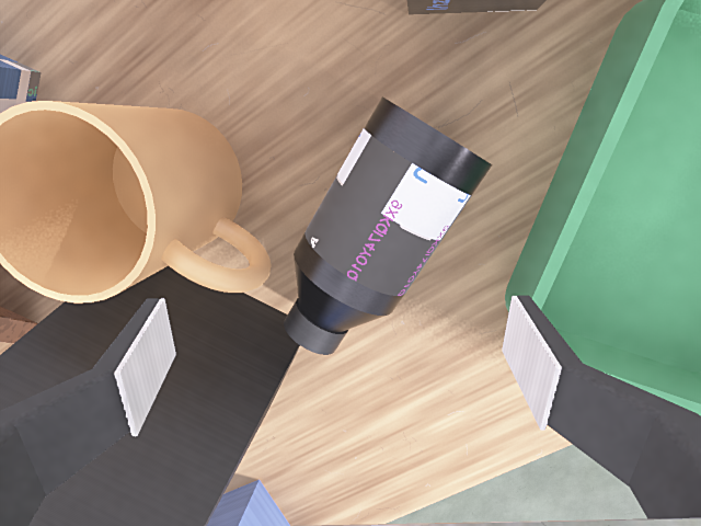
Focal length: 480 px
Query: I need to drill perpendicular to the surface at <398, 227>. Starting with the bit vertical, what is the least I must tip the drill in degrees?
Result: About 13 deg.
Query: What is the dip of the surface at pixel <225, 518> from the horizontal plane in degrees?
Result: About 90 deg.
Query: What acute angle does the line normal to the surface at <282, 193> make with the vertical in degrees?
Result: About 0 deg.
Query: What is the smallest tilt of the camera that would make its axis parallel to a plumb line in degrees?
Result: About 18 deg.
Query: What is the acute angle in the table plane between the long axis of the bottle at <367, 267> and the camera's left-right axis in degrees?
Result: About 60 deg.
